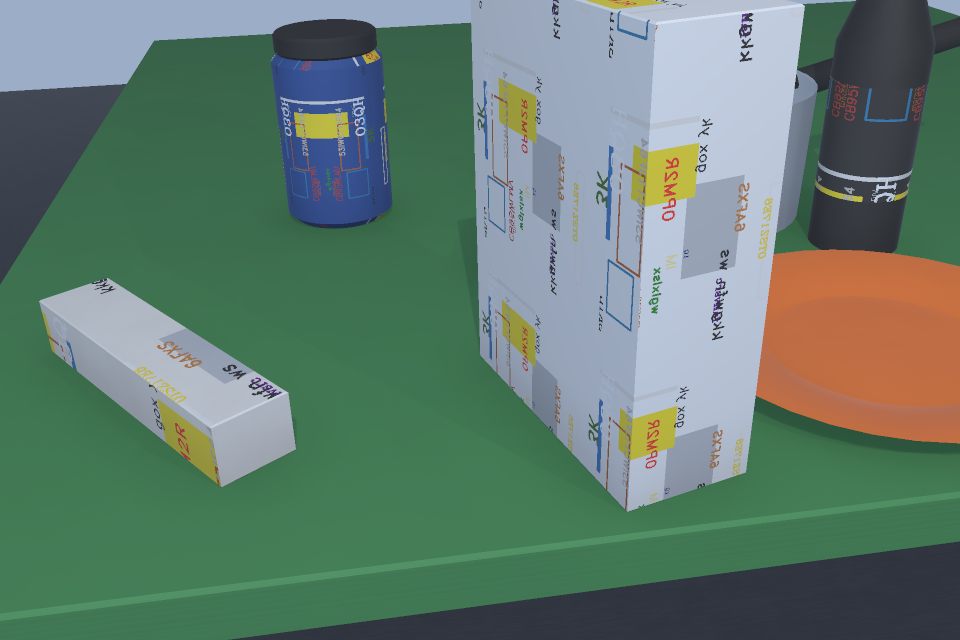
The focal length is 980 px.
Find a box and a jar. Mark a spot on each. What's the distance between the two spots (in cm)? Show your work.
Box: pixel (171, 380), depth ≈ 47.8 cm
Jar: pixel (332, 122), depth ≈ 69.1 cm
Offset in the image plane ≈ 17.5 cm
Depth offset = 69.1 − 47.8 = 21.3 cm
Total distance = √(offset in the image plane² + depth offset²) = √(17.5² + 21.3²) = 27.6 cm
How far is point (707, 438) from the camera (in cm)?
43.6
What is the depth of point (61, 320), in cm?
54.4
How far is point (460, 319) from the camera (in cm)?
60.1
